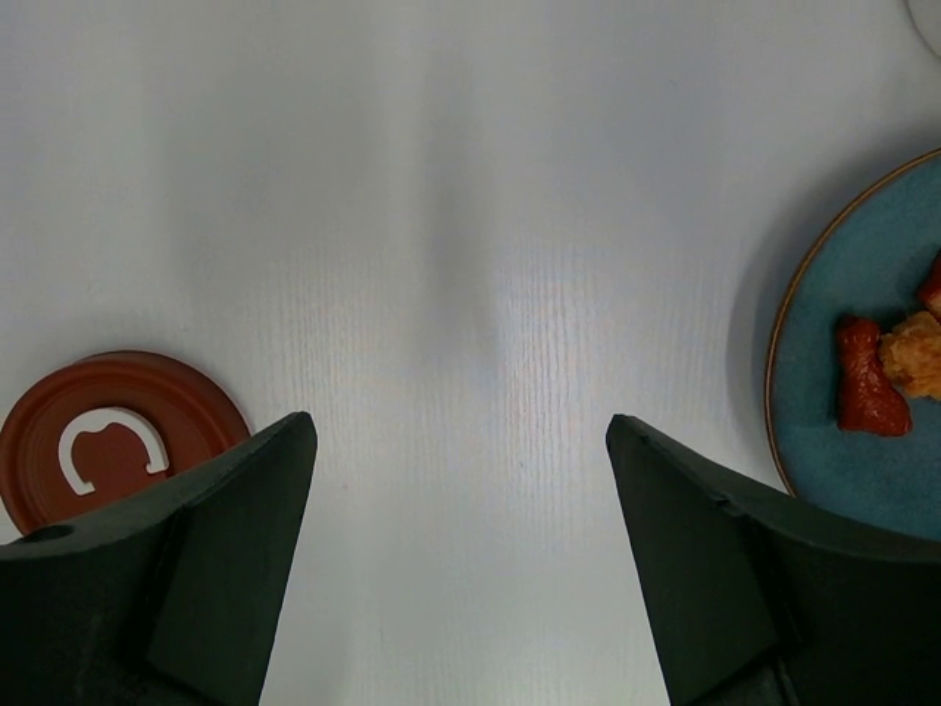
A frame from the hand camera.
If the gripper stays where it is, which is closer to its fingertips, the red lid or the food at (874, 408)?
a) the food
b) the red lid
b
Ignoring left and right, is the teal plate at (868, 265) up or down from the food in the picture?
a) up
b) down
a
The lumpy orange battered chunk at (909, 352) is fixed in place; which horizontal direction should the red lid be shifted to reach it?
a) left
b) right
b
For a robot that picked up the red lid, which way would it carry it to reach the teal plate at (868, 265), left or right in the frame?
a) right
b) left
a
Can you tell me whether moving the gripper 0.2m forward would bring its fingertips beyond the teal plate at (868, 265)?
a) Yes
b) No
a
